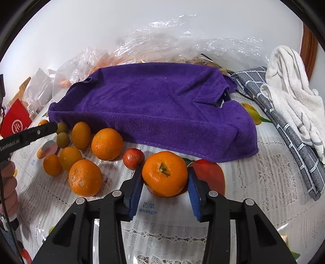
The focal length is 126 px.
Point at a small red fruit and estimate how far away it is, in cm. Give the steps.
Position in the image: (133, 155)
Endpoints: (123, 163), (143, 152)
Apparent size = sqrt((143 - 123)^2 + (163 - 152)^2) = 23 px
Actual size ≈ 2.4 cm
Distance from the camera = focal length * actual size / apparent size = 126 * 2.4 / 23 = 13.1 cm
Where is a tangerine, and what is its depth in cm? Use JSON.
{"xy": [165, 173], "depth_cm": 9.6}
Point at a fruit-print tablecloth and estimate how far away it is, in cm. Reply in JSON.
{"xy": [253, 182], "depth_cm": 11.1}
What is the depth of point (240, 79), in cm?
22.5
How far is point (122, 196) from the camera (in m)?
0.072
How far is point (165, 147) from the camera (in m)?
0.147
